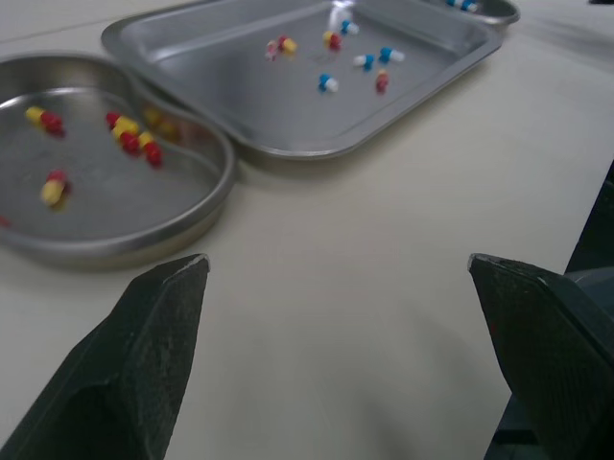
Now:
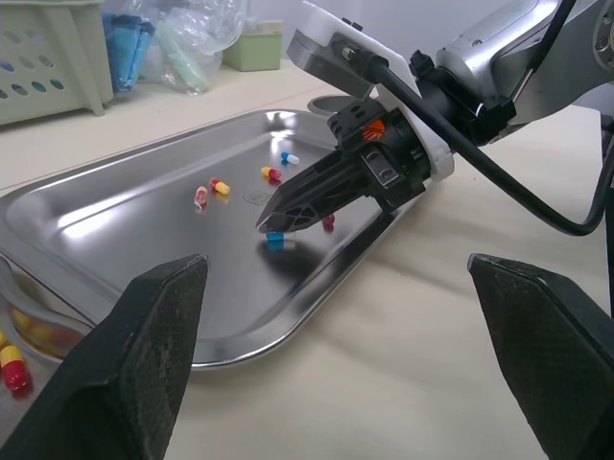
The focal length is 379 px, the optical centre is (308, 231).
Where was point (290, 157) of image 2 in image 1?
[349, 27]
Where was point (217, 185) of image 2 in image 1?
[284, 42]
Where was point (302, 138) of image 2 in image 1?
[362, 10]
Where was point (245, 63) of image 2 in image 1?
out of view
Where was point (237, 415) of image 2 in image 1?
[304, 199]
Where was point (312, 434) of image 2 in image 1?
[355, 217]
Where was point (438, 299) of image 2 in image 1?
[462, 156]
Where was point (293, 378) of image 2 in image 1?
[344, 185]
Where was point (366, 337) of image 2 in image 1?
[400, 170]
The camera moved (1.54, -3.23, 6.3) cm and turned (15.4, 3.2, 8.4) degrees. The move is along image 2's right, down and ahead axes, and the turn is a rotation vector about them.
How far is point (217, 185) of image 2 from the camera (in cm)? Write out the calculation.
Same point in image 1: (284, 42)
Lens distortion: small
Corrected for the turn = (284, 42) rotated by (-15.4, -3.2, -8.4) degrees = (248, 162)
Disparity in x = 248 - 217 = 31 px
Pixels from centre = 248 - 308 = -60 px
Depth = (focal length · move right - pixels from centre · move ahead) / disparity = (379 · 1.54 - (-60) · 6.3) / 31 = (583.66 - (-378)) / 31 = 961.66 / 31 = 31.0 cm
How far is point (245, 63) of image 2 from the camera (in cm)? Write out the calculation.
Same point in image 1: out of view, so can't triangulate
Depth ≈ 69.6 cm
